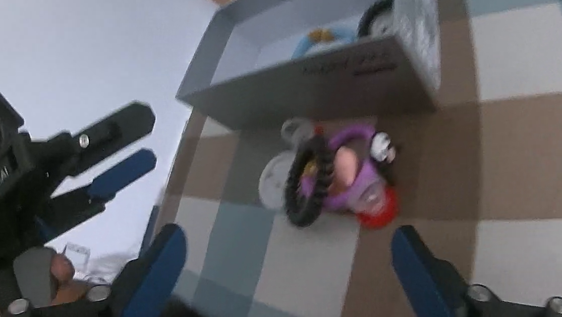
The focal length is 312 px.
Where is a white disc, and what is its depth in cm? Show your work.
Pixel: (275, 179)
Endpoints: (267, 208), (281, 152)
Span in the image = √((281 - 267)² + (208 - 152)²) = 58 px
True span ≈ 4.0 cm
Distance from the camera = focal length × true span / span in the image = 312 × 4.0 / 58 = 21.5 cm
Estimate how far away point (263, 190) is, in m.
0.211
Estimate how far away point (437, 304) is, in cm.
6.8
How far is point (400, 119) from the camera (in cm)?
16.7
